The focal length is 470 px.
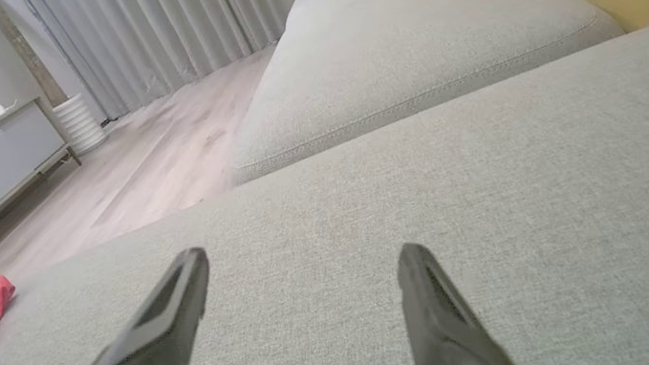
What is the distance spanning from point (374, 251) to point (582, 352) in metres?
0.12

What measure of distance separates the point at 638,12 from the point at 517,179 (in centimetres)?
43.7

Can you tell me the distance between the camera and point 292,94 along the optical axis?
0.74 metres

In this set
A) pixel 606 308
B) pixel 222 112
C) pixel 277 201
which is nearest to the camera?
pixel 606 308

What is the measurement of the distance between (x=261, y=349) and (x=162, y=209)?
59.32 inches

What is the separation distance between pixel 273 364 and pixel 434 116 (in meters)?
0.28

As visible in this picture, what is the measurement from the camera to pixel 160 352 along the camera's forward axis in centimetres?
7.5

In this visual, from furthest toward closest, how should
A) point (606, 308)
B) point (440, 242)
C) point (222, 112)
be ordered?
point (222, 112), point (440, 242), point (606, 308)

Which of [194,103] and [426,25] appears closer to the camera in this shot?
[426,25]

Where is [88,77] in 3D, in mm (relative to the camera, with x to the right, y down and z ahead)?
(-1990, -883, 3923)

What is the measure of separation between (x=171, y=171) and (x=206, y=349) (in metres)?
1.86

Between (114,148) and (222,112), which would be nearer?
(222,112)

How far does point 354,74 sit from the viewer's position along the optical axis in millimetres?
693

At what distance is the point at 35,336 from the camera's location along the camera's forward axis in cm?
36.4

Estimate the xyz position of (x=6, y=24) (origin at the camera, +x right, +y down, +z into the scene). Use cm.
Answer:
(-206.2, -102.9, 298.4)

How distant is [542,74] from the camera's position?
42.0 cm

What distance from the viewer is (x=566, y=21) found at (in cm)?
59.6

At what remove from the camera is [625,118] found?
0.972 ft

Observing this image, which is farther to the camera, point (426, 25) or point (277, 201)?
point (426, 25)

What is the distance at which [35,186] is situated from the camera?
303.1 centimetres

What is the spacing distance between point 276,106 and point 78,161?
2752mm

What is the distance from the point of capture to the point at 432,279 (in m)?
0.09

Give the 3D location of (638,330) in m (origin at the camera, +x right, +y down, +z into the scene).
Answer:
(0.120, 0.056, 0.180)
